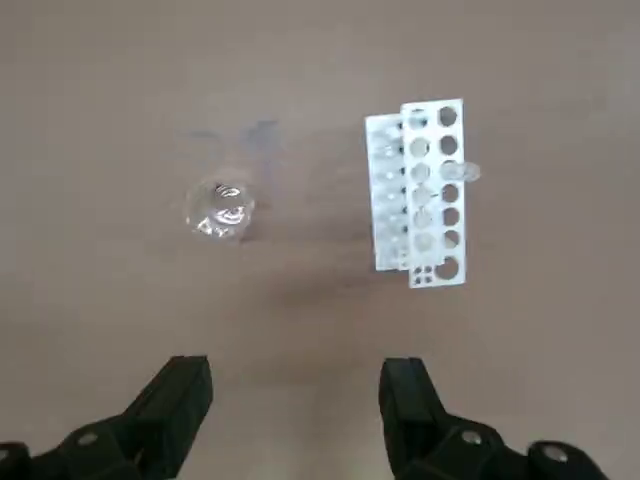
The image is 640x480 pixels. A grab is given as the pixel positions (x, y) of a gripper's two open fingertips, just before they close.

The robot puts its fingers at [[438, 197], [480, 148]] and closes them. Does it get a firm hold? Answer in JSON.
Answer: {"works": true}

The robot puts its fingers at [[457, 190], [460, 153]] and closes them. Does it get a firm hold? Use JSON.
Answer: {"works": true}

